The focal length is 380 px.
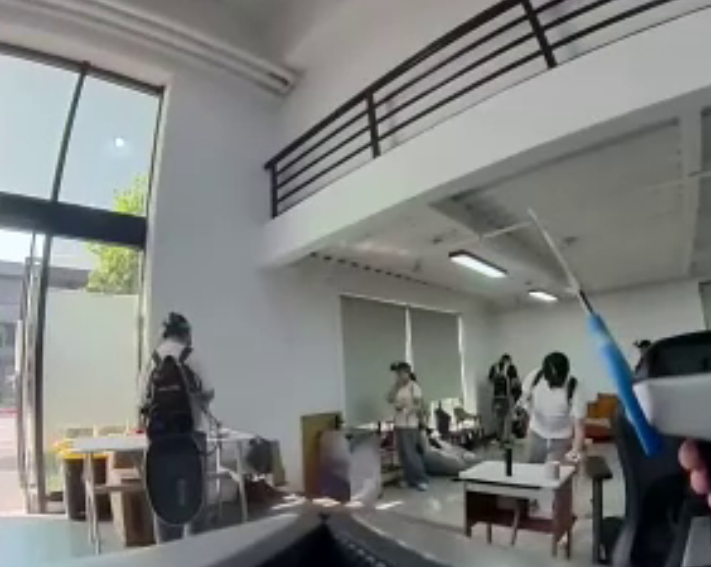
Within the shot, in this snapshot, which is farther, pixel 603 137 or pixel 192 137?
pixel 192 137

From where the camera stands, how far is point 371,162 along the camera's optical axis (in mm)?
3167

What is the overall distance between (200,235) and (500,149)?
295.0cm

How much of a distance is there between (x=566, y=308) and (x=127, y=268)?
6515 millimetres

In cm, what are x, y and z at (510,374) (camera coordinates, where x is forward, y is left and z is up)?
(638.3, -275.5, -155.5)

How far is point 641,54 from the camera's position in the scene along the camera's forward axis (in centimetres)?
181.5

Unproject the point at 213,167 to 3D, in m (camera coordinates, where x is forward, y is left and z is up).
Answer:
(4.106, 1.586, 1.340)

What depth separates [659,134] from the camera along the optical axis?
2.355m

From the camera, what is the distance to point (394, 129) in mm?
3354

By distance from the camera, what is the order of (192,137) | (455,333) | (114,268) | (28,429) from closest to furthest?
(28,429)
(114,268)
(192,137)
(455,333)

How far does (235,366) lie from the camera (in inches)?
149.14

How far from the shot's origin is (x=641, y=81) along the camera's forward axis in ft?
5.982

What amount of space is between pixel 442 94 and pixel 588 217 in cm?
201.9

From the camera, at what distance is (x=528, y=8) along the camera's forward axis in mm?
2520

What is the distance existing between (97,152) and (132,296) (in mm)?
1579

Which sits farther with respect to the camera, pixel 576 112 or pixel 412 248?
pixel 412 248

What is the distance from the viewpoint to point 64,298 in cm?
295.1
